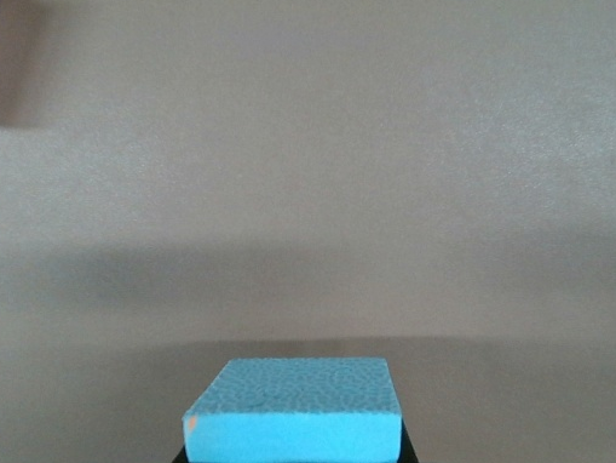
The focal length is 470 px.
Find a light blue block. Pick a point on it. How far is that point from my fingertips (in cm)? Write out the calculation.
Where the fingertips would meet: pixel (302, 435), depth ≈ 16.4 cm
Light blue block: pixel (294, 439), depth ≈ 11.8 cm
Forward = object depth - fingertip depth = 11.8 - 16.4 = -4.6 cm
Right of the fingertips ≈ 0.1 cm
Down from the fingertips ≈ -1.6 cm
Straight-line distance = √(forward² + right² + down²) = √((-4.6)² + 0.1² + (-1.6)²) = 4.9 cm
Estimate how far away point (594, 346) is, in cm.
22.5
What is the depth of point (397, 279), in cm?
22.8
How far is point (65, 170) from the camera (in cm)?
23.2
